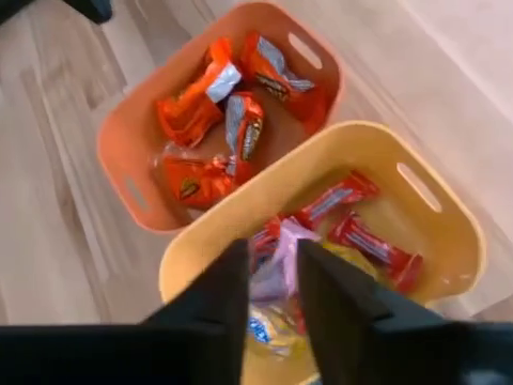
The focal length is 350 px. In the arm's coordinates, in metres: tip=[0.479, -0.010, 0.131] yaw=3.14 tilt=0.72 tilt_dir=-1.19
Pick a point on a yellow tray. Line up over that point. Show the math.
Yellow tray: at (451, 231)
Where the gripper would land: (322, 278)
Offset right in the picture ≈ 0.071 m
Offset up in the picture ≈ 0.020 m
Picture right, in the arm's axes = (cos(yaw), sin(yaw)) = (cos(3.14), sin(3.14)) = (-1.000, 0.002)
Picture up, in the arm's axes = (-sin(yaw), cos(yaw)) = (-0.002, -1.000)
Move = offset right × picture right + offset up × picture up = 0.071 × (-1.000, 0.002) + 0.020 × (-0.002, -1.000) = (-0.071, -0.020) m
Goal = tip + move = (0.479, -0.010) + (-0.071, -0.020) = (0.408, -0.030) m
Length of the move = √((-0.071)² + (-0.020)²) = 0.074 m
Lined up before moving (within 0.02 m)? 0.074 ≥ 0.02, so no
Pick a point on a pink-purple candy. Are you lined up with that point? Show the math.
Pink-purple candy: at (275, 257)
Where the gripper would land: (322, 278)
Offset right in the picture ≈ -0.025 m
Offset up in the picture ≈ 0.012 m
Picture right, in the arm's axes = (cos(yaw), sin(yaw)) = (cos(3.14), sin(3.14)) = (-1.000, 0.002)
Picture up, in the arm's axes = (-sin(yaw), cos(yaw)) = (-0.002, -1.000)
Move = offset right × picture right + offset up × picture up = -0.025 × (-1.000, 0.002) + 0.012 × (-0.002, -1.000) = (0.025, -0.012) m
Goal = tip + move = (0.479, -0.010) + (0.025, -0.012) = (0.504, -0.022) m
Length of the move = √(0.025² + (-0.012)²) = 0.028 m
Lined up (within 0.02 m)? 0.028 ≥ 0.02, so no
